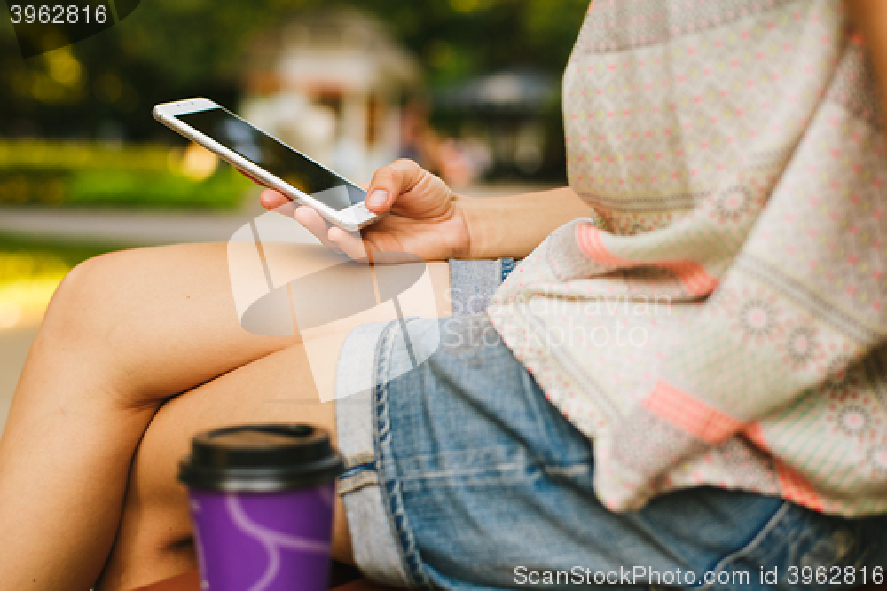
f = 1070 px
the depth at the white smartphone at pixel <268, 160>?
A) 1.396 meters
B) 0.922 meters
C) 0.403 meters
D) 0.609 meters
D) 0.609 meters
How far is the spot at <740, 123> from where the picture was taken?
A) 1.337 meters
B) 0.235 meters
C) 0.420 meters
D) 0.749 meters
C) 0.420 meters
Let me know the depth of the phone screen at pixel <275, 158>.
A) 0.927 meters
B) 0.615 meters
B) 0.615 meters
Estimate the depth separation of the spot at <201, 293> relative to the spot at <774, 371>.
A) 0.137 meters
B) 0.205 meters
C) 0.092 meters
A) 0.137 meters
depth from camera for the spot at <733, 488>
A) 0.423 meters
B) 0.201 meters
A) 0.423 meters
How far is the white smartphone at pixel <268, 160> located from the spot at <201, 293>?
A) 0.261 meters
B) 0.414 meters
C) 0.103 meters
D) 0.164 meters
C) 0.103 meters
